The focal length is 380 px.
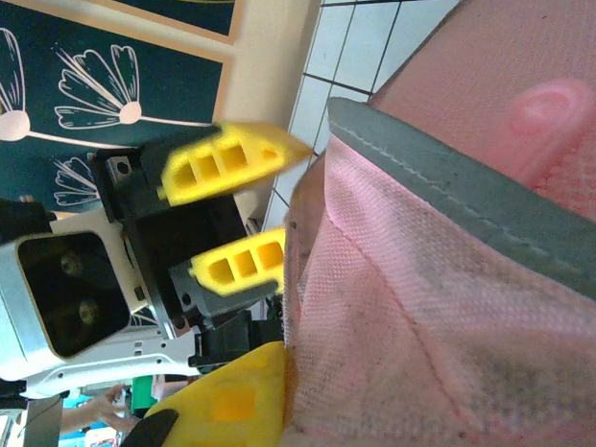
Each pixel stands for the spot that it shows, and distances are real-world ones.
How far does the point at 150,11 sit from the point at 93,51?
0.344ft

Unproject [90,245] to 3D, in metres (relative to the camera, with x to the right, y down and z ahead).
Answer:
(-0.084, 0.009, 0.153)

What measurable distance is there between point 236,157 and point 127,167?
2.43 inches

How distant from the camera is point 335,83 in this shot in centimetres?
51.9

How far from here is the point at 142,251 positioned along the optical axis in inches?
6.77

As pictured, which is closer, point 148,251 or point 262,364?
point 262,364

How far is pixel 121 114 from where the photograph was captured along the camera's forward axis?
620 mm

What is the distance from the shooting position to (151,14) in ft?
1.887

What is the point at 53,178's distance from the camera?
0.622 m

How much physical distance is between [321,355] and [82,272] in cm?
11.1

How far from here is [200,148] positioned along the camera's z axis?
0.516ft

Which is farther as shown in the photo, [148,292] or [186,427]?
[148,292]

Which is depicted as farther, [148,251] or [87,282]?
[148,251]

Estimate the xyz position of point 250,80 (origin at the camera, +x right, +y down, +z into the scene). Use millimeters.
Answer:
(-83, -252, 668)

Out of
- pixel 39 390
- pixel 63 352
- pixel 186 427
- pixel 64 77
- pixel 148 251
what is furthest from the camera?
pixel 64 77

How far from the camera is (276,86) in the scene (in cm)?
68.8

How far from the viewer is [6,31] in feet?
1.717

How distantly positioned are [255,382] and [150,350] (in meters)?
0.446

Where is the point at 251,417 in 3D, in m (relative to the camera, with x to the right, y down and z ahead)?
(-0.008, 0.032, 0.062)

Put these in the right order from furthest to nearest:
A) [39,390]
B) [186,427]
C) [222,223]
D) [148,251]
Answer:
[39,390] > [222,223] > [148,251] > [186,427]

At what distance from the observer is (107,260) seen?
0.159m

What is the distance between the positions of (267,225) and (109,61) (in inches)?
14.35

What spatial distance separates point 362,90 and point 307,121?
13.9 centimetres
